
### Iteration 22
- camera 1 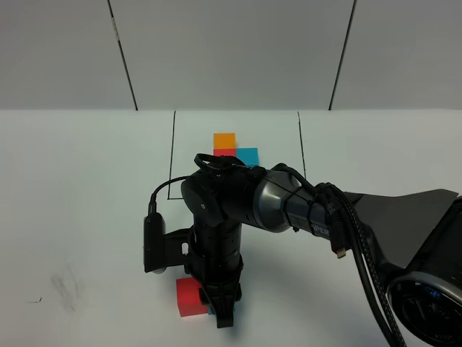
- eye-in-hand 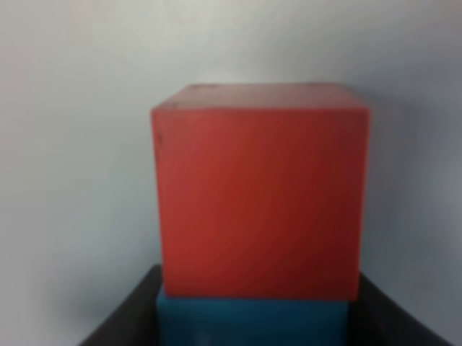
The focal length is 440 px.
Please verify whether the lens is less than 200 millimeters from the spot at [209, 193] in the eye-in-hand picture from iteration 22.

Yep


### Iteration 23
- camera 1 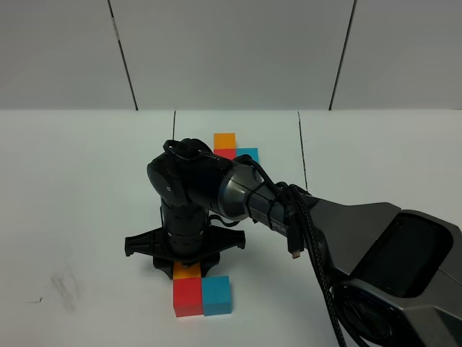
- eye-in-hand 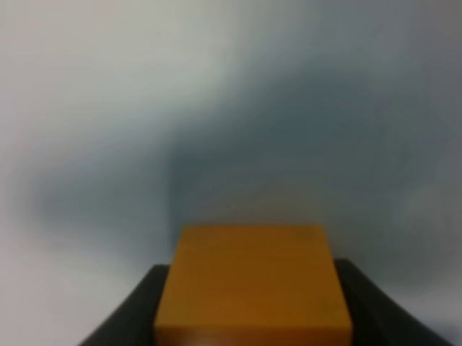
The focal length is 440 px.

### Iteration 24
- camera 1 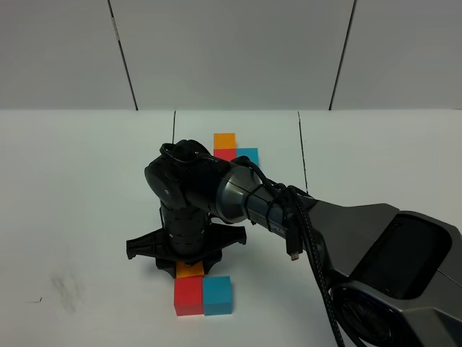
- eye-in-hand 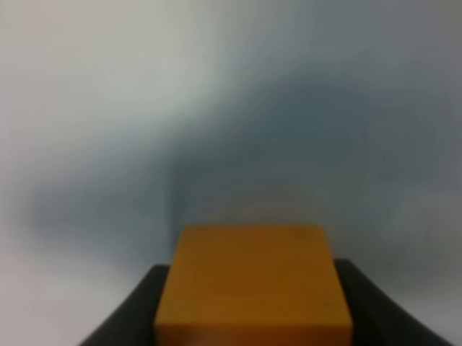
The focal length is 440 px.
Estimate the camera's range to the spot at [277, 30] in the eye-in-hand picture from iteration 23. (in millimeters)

Approximately 107 millimeters

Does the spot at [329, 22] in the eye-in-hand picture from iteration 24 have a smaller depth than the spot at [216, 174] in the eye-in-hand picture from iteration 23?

Yep

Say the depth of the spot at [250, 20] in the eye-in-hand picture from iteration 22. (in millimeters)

Approximately 121 millimeters

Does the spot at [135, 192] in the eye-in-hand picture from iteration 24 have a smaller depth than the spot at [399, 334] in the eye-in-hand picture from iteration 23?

Nope

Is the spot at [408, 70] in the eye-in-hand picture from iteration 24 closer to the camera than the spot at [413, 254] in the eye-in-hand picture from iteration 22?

Yep

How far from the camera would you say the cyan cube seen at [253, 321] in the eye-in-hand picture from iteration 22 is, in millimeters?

Approximately 108 millimeters

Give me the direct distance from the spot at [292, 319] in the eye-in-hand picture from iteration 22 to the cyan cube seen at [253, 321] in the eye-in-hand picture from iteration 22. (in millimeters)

Approximately 10 millimeters

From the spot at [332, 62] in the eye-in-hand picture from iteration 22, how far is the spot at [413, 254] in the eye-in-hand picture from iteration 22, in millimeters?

Approximately 65 millimeters

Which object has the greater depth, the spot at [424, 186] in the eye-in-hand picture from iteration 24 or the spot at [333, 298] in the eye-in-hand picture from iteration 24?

The spot at [424, 186] in the eye-in-hand picture from iteration 24

